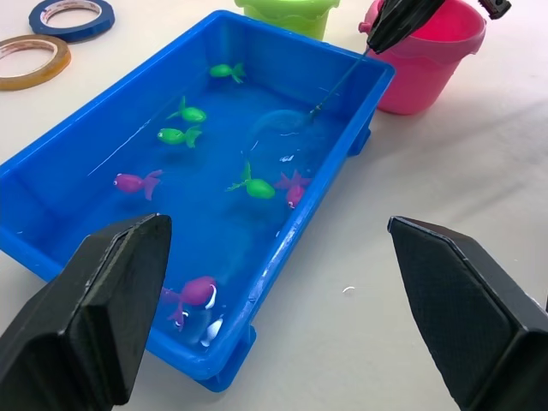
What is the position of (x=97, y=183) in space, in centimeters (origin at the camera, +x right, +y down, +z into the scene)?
(-14.2, -1.8, 27.1)

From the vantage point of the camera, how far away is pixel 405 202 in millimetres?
306

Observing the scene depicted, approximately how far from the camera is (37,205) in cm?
23.1

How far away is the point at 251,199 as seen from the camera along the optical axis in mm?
278

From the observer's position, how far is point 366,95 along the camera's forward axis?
304 millimetres

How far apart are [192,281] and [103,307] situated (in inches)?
7.07

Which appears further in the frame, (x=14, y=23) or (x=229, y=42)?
(x=14, y=23)

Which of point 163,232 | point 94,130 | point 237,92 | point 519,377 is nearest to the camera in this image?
point 519,377

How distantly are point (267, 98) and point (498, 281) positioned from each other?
1.045 ft

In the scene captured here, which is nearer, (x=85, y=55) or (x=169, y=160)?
(x=169, y=160)

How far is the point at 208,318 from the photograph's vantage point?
0.218 metres

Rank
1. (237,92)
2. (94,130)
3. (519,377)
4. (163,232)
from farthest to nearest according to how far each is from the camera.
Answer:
(237,92) > (94,130) > (163,232) > (519,377)

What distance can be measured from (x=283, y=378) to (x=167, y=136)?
0.221m

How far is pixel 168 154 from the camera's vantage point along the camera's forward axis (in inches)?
12.02

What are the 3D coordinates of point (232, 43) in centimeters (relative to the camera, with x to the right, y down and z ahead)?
(-4.1, -16.7, 34.3)

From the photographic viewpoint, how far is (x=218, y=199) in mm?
279

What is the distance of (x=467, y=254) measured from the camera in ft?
0.225

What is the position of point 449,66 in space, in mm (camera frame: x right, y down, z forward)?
(170, -135, 320)

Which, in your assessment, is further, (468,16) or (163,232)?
(468,16)

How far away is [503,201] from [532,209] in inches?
0.98

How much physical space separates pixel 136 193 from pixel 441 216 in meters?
0.265

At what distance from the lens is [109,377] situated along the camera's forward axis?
6.2 centimetres

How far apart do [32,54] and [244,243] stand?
16.30 inches
